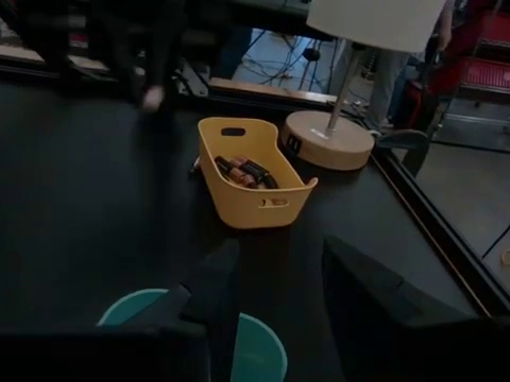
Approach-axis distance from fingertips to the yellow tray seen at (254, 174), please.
29.9 cm.
